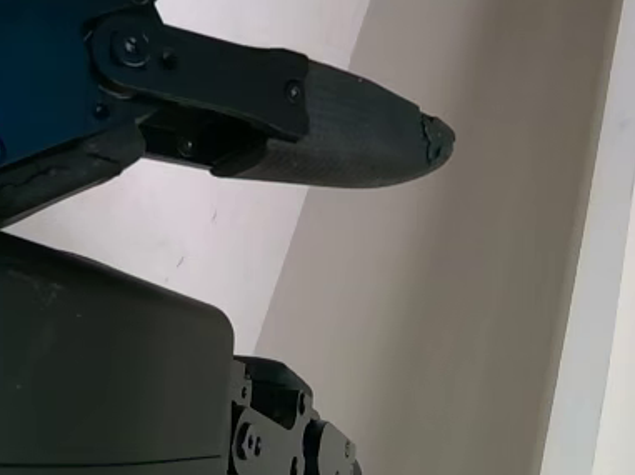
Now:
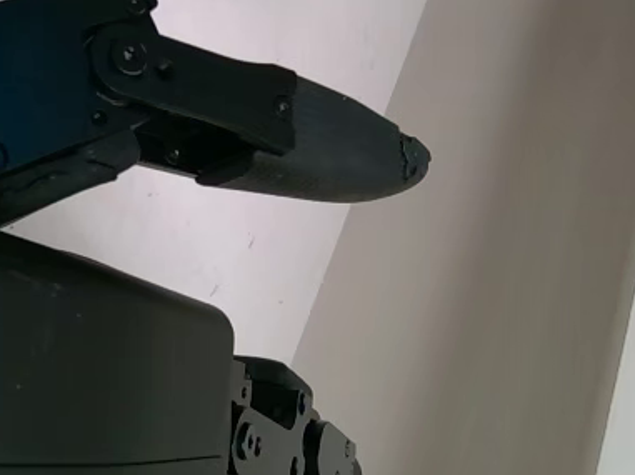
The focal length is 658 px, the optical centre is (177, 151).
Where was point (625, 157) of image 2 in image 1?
[570, 123]
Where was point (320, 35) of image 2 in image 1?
[274, 13]
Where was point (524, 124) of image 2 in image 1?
[475, 95]
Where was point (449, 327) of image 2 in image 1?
[411, 293]
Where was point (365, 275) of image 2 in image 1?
[329, 248]
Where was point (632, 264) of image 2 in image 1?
[578, 221]
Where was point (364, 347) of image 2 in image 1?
[331, 317]
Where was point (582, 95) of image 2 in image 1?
[528, 66]
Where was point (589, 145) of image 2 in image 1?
[536, 113]
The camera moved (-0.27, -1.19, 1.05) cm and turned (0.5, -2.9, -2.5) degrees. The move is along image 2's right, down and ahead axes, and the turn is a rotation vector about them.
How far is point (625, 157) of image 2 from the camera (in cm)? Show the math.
In image 1: (570, 123)
Lens distortion: too large to triangulate
Depth by eye ≈ 71.1 cm
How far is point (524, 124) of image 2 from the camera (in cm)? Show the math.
In image 1: (475, 95)
Lens distortion: small
With the camera's turn undone = (475, 95) rotated by (-0.5, 2.9, 2.5) degrees = (518, 114)
Parallax in y = 114 − 124 = -10 px
Pixels from centre = 114 − 151 = -37 px
Depth = (focal length × move down − pixels from centre × move ahead) ÷ parallax = (658 × (-1.19) − (-37) × 1.05) ÷ (-10) = (-783.02 − (-38.85)) ÷ (-10) = -744.17 ÷ (-10) = 74.4 cm
